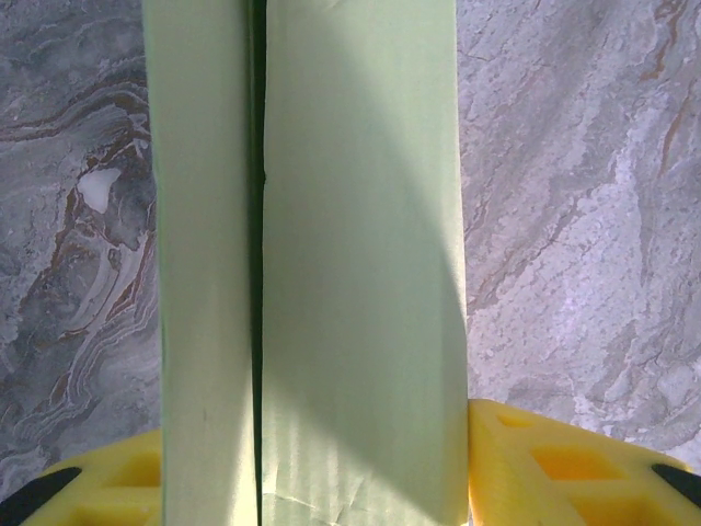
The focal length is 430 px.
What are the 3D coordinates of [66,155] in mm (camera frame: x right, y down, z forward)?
(-135, -51, 198)

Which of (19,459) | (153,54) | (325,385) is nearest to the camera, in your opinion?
(153,54)

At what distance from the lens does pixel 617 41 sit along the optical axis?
17.9 centimetres

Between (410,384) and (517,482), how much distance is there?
0.02 m

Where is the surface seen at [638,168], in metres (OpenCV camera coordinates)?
(0.118, -0.040, 0.177)

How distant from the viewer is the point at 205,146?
6.2 cm

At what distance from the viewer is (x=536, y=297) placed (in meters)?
0.18

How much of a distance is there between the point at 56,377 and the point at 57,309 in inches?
1.23

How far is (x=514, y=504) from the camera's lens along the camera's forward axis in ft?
0.21

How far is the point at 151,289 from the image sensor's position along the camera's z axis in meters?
0.19

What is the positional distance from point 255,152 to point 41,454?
0.20 metres

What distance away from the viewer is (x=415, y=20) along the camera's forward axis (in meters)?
0.08

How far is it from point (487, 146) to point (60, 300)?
205 mm

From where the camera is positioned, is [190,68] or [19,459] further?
[19,459]

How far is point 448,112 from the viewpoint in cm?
8.2

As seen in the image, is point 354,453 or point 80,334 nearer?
point 354,453

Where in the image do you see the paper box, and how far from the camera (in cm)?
(351, 274), 7.9 cm

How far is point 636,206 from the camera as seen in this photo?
0.581 feet
